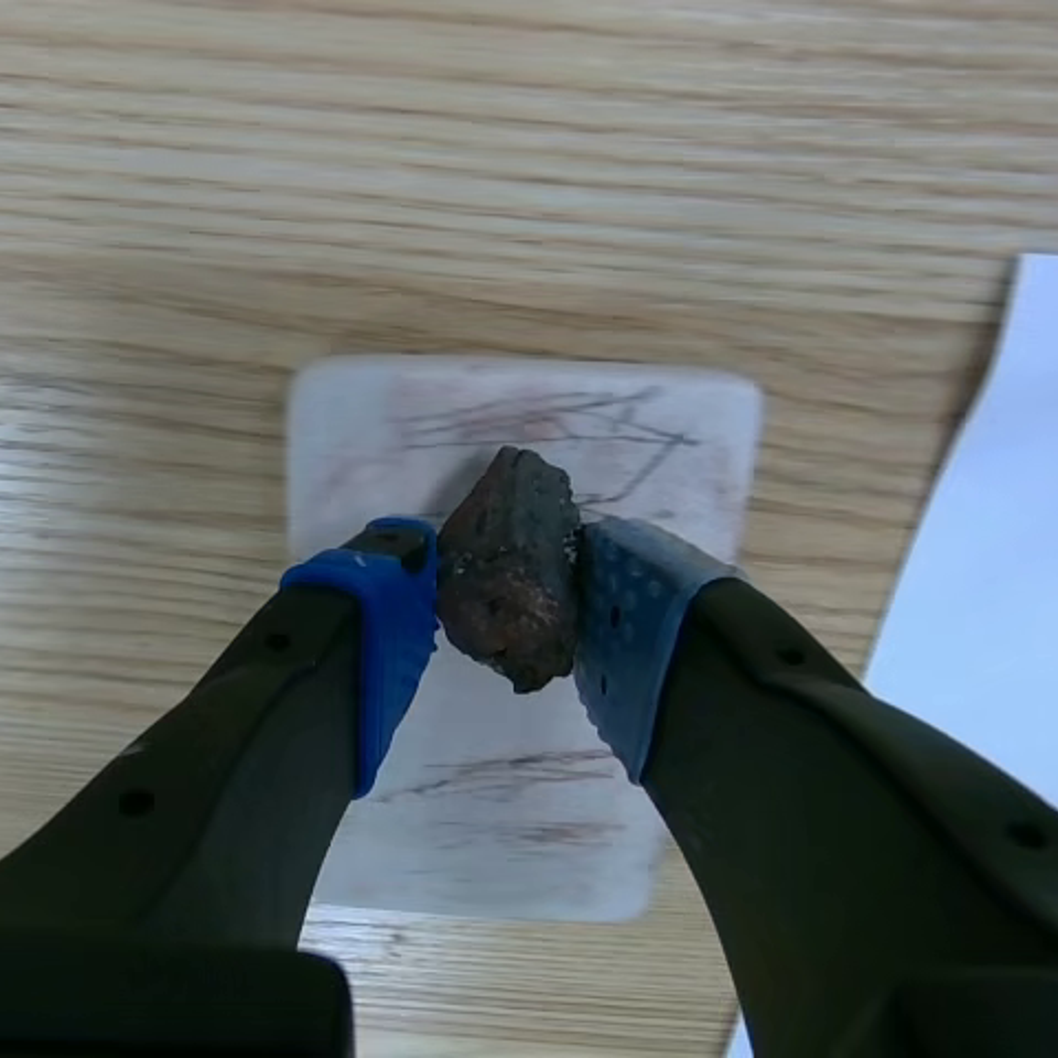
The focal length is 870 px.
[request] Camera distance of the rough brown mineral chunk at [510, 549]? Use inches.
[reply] roughly 4.9 inches
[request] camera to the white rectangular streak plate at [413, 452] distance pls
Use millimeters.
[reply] roughly 116 millimeters
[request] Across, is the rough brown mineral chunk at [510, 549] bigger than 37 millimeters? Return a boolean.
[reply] false
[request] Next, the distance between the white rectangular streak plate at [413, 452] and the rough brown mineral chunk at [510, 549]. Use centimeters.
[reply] roughly 2.0 centimeters
